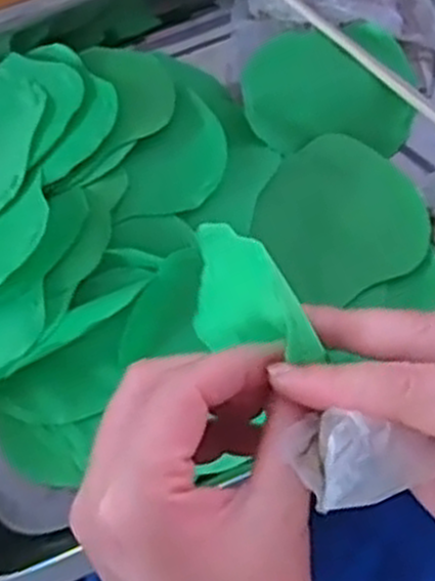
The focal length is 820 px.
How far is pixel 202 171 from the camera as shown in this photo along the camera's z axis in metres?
0.380

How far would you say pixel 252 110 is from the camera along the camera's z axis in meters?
0.388

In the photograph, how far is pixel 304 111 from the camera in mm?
397

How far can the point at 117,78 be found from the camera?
39.8cm

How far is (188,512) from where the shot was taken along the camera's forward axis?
0.244 m

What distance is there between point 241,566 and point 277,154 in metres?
0.202

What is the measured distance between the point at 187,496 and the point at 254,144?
0.194 metres

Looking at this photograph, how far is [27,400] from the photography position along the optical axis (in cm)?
36.3

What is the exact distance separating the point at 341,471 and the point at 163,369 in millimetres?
62

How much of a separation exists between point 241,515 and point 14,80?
260 millimetres

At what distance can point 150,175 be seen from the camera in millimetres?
380

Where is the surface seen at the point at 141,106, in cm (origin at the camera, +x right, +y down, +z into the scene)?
(-3.6, -8.8, 38.8)

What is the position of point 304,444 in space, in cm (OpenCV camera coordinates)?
(2.7, 4.7, 26.3)

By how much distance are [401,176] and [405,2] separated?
101mm

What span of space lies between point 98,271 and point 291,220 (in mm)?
91

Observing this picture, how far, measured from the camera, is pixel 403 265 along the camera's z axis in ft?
1.256

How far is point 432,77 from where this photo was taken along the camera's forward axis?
420mm

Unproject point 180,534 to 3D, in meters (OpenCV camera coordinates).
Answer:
(-0.010, 0.067, 0.242)
